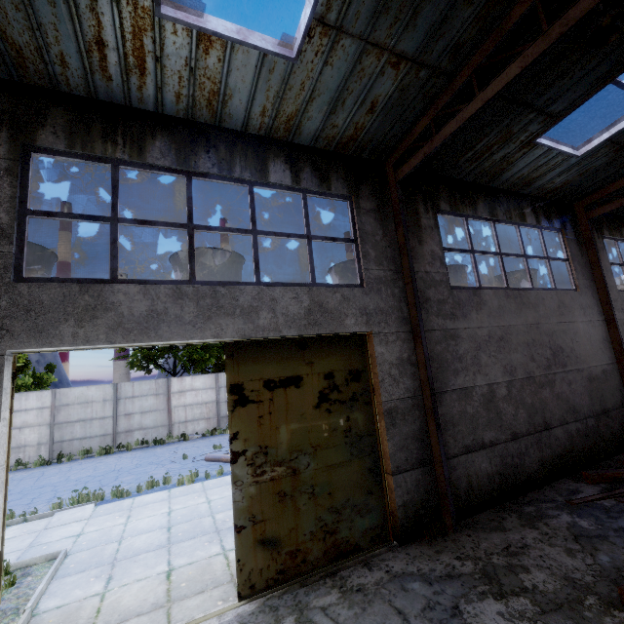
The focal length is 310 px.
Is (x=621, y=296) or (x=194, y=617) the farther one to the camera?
(x=621, y=296)

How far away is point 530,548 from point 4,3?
35.2ft

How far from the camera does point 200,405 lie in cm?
2016

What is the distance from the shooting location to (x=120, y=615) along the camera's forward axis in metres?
4.75

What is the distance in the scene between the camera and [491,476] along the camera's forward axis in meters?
6.78

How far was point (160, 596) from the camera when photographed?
16.7 feet

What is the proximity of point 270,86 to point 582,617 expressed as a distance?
8619mm

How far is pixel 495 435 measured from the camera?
7070mm

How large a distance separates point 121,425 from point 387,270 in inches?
738

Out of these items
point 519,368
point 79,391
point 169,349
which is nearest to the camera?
point 519,368

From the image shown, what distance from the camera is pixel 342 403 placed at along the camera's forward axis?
5.94 metres

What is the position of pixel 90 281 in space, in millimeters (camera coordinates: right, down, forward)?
(-3227, -447, 4539)

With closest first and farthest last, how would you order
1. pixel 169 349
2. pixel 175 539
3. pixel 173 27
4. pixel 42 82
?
1. pixel 173 27
2. pixel 42 82
3. pixel 175 539
4. pixel 169 349

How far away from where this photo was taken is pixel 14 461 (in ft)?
52.6

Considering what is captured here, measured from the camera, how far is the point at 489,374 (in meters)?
7.39

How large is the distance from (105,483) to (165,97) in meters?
13.0

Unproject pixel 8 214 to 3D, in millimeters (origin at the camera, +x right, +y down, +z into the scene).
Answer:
(-4145, -1337, 4258)

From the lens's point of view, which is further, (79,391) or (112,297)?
(79,391)

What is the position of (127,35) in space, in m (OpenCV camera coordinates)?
(-2.54, -3.80, 4.29)

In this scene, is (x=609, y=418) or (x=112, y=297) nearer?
(x=112, y=297)

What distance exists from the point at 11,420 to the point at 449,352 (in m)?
7.63

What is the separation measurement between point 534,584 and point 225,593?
4.60m

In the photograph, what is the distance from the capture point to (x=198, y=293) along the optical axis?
506 centimetres
